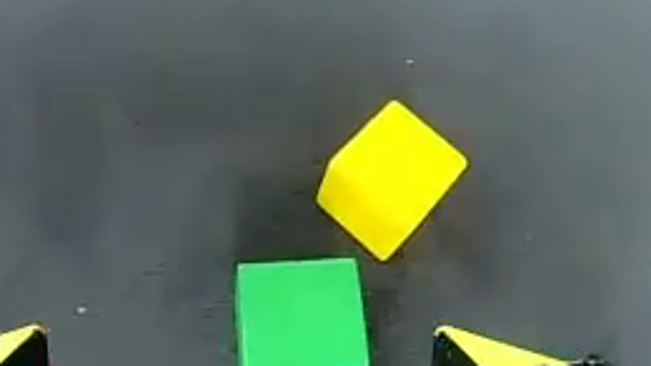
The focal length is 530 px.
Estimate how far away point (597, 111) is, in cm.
19.2
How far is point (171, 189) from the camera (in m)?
0.167
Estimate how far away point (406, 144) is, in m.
0.145
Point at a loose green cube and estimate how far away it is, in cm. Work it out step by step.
Location: (304, 322)
Edges: (236, 327), (364, 319)
Span in pixels = √((364 − 236)² + (327 − 319)²) = 128 px
Physical span ≈ 3.0 cm
Distance from the camera = focal length × physical span ÷ span in pixels = 530 × 3.0 ÷ 128 = 12.4 cm
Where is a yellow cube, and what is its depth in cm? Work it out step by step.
Location: (391, 179)
Edges: (348, 143), (428, 214)
Span in pixels = √((428 − 348)² + (214 − 143)²) = 107 px
Physical span ≈ 2.9 cm
Distance from the camera = focal length × physical span ÷ span in pixels = 530 × 2.9 ÷ 107 = 14.4 cm
